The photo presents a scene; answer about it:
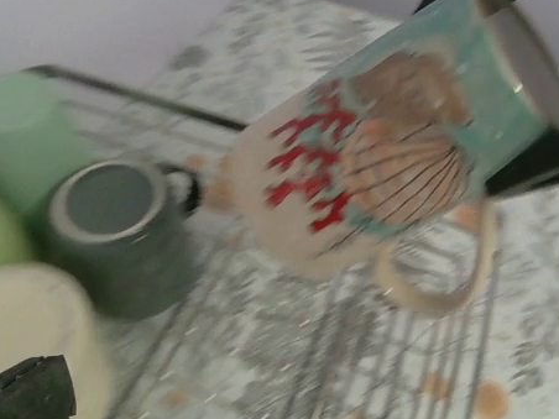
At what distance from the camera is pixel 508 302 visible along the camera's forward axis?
0.444m

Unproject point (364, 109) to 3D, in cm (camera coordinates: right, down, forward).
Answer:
(3.4, -4.0, 20.9)

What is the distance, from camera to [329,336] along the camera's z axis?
1.391 ft

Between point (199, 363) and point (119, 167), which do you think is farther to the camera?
point (199, 363)

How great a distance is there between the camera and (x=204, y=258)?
0.469 meters

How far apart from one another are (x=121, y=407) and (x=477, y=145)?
0.315 meters

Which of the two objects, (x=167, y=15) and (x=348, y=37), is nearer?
(x=167, y=15)

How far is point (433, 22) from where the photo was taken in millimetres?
195

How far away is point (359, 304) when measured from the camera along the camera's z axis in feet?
1.450

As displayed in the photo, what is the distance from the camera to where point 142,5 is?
21.97 inches

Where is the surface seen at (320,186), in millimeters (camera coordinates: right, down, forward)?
(18, -10, 225)

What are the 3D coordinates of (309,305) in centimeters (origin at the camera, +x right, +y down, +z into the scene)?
(2.5, 7.9, 44.1)

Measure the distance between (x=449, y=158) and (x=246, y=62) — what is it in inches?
19.16

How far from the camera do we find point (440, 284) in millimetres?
454

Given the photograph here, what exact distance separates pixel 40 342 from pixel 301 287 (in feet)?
0.699

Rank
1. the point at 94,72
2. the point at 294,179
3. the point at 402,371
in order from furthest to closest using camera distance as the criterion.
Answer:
1. the point at 94,72
2. the point at 402,371
3. the point at 294,179

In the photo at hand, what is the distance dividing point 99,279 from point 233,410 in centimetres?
13.3

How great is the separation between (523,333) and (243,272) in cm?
23.6

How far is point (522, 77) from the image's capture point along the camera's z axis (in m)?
0.178

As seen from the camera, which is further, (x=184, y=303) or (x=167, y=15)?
(x=167, y=15)

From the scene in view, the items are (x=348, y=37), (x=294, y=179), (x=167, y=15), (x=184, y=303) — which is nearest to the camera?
(x=294, y=179)

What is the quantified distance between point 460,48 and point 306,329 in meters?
0.291

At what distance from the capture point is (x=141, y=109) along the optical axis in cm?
59.1
